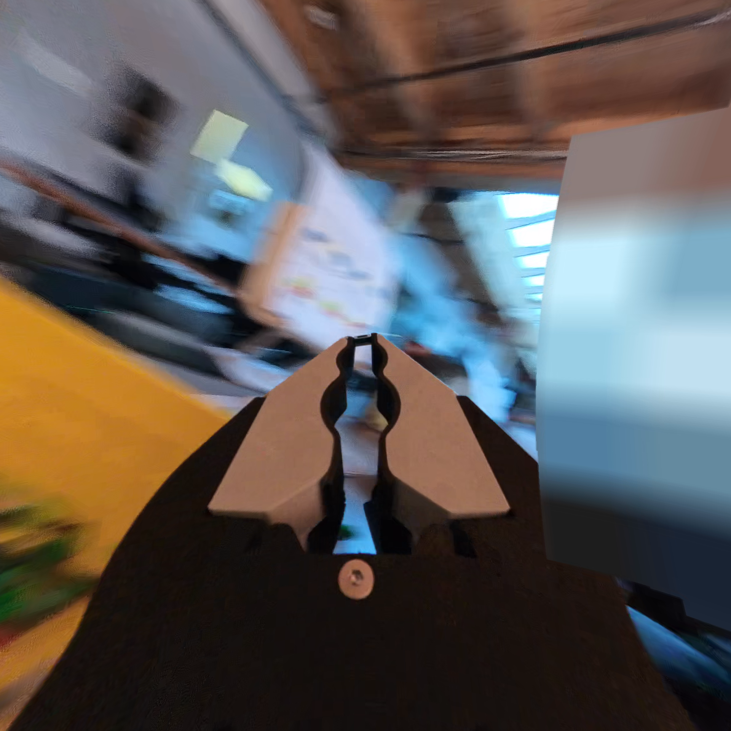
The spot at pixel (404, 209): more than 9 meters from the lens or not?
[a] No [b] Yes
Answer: a
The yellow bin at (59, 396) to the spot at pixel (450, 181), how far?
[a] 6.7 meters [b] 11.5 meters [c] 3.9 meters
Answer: c
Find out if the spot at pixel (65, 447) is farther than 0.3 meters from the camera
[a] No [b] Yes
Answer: a
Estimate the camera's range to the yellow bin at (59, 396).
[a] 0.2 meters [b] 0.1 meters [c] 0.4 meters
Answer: a
